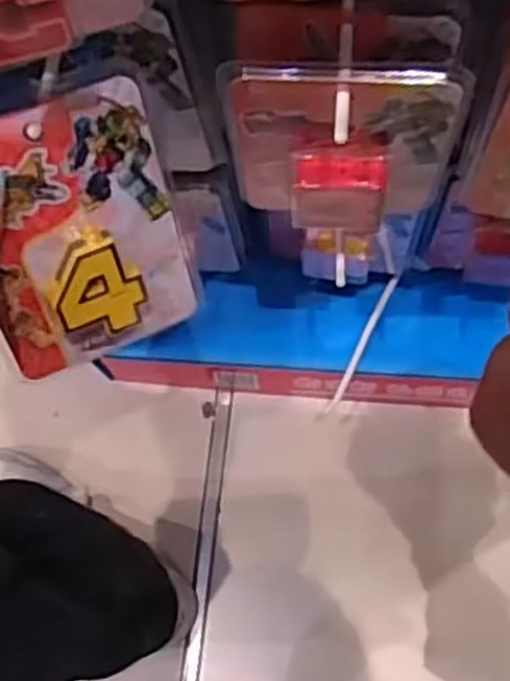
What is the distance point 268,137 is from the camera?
449 millimetres

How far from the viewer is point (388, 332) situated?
0.724m

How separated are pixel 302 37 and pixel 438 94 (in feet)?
0.245

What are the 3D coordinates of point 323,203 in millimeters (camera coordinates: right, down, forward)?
(40, -78, 485)

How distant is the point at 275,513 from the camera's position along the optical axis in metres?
0.757

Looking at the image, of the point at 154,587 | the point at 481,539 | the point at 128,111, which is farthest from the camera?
the point at 481,539

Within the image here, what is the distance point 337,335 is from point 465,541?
0.219 meters

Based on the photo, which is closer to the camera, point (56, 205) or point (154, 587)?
point (56, 205)

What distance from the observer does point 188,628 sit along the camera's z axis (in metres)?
0.725

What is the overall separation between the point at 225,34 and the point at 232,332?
0.347 meters

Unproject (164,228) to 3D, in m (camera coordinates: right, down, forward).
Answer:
(-0.050, -0.061, 0.468)

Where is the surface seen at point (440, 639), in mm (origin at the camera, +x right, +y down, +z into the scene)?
(167, 269, 719)

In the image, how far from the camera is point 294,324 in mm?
741

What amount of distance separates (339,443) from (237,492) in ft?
0.347

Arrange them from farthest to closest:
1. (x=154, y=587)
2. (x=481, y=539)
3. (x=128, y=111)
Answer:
(x=481, y=539) > (x=154, y=587) > (x=128, y=111)

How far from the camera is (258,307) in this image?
75.0cm

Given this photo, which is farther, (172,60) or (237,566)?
(237,566)

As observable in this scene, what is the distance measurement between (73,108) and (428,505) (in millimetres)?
490

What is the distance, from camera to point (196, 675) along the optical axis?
713mm

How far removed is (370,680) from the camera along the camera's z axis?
712mm

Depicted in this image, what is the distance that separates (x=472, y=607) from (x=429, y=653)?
57mm

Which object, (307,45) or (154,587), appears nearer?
(307,45)

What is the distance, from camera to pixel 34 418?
2.581 feet
